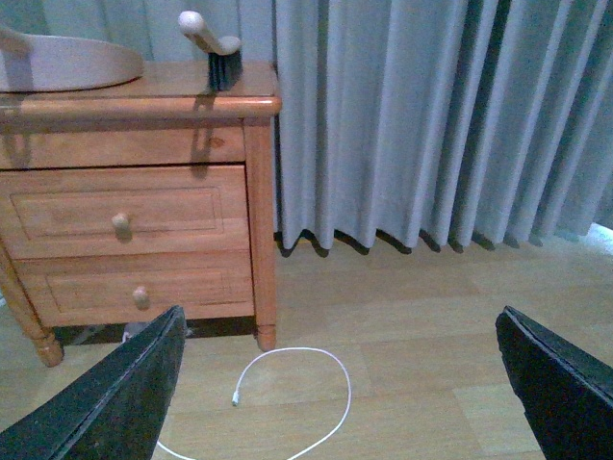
Q1. Which sits further from the lens, the point at column 315, row 439 or the point at column 219, row 117?
A1. The point at column 315, row 439

Q2. Depth of the point at column 538, row 77 from the viewer?
A2. 83.4 cm

Q3. Estimate the camera's range to the point at column 319, row 109.
A3. 86.3 cm

Q4. From where the camera stands, is the point at column 567, row 177 or the point at column 162, row 36 closer?
A4. The point at column 162, row 36

